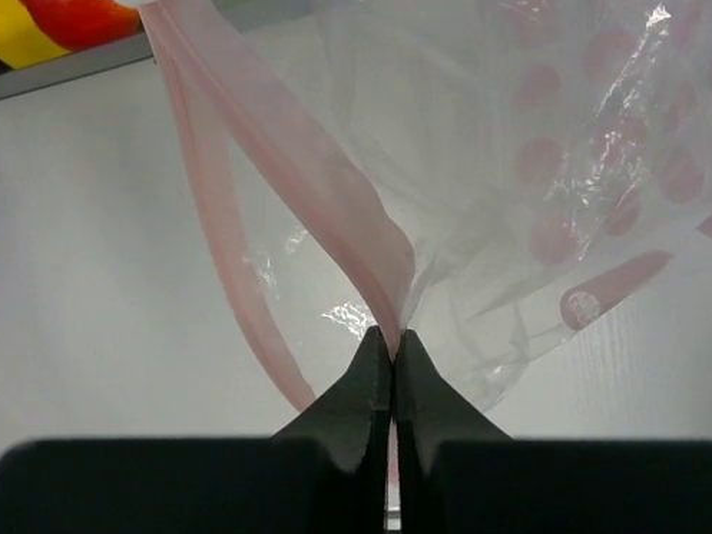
Note to self: check how much farther pixel column 55, row 408 is from the camera than pixel column 631, row 287.
[1] 18 centimeters
[2] 4 centimeters
[3] 6 centimeters
[4] 10 centimeters
=> [1] 18 centimeters
I'd like the distance from the camera to pixel column 254, row 256.
[1] 19 centimeters
[2] 40 centimeters
=> [2] 40 centimeters
Camera-wise, pixel column 136, row 309 or pixel column 434, row 5, which is closer?
[1] pixel column 136, row 309
[2] pixel column 434, row 5
=> [2] pixel column 434, row 5
what is distance of pixel column 619, row 70 to the camera
[1] 113 centimeters
[2] 15 centimeters
[3] 57 centimeters
[4] 29 centimeters
=> [4] 29 centimeters
Q: distance between pixel column 55, row 408 and pixel column 254, row 256?
[1] 25 centimeters
[2] 40 centimeters
[3] 15 centimeters
=> [1] 25 centimeters
What's the distance to pixel column 26, row 262 from the camera position?
[1] 46 centimeters
[2] 22 centimeters
=> [1] 46 centimeters
Length of the straight line joining pixel column 26, row 262 and pixel column 631, row 287?
[1] 78 centimeters
[2] 135 centimeters
[3] 26 centimeters
[4] 45 centimeters
=> [4] 45 centimeters
